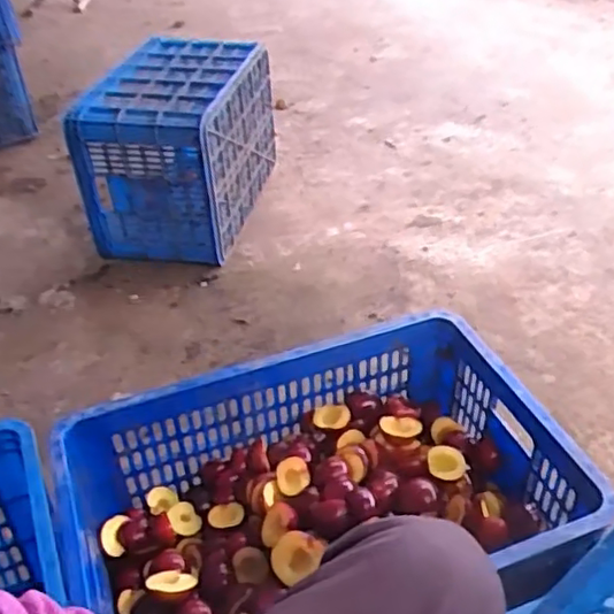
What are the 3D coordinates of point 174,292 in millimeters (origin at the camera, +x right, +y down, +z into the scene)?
(-293, -32, 1551)

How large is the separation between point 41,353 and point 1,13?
119.3 centimetres

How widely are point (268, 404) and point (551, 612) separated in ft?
1.640

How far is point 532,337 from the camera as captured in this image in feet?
4.465

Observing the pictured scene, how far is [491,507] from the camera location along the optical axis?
2.669ft

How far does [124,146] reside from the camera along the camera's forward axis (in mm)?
1453

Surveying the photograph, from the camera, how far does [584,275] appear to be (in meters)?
1.507

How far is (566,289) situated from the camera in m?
1.466

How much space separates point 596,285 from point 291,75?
1540mm

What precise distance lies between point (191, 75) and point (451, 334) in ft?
3.292

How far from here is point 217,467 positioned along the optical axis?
948 mm

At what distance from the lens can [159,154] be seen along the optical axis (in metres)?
1.451

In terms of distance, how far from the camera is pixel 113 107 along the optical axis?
149.1 cm

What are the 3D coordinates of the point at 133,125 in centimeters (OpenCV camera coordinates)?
(-35.2, -36.9, 143.9)

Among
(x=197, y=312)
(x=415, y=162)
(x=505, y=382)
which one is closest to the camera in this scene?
(x=505, y=382)

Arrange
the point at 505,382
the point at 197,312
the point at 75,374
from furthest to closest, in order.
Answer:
the point at 197,312 > the point at 75,374 > the point at 505,382

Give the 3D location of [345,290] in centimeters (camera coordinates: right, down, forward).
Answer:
(8.3, -3.6, 150.7)

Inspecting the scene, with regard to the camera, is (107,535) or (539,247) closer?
(107,535)

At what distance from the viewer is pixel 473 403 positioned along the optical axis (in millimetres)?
941

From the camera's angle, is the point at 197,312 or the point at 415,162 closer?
the point at 197,312

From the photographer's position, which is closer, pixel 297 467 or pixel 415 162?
pixel 297 467

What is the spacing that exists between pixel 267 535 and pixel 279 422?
0.594ft

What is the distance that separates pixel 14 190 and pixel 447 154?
4.008 ft
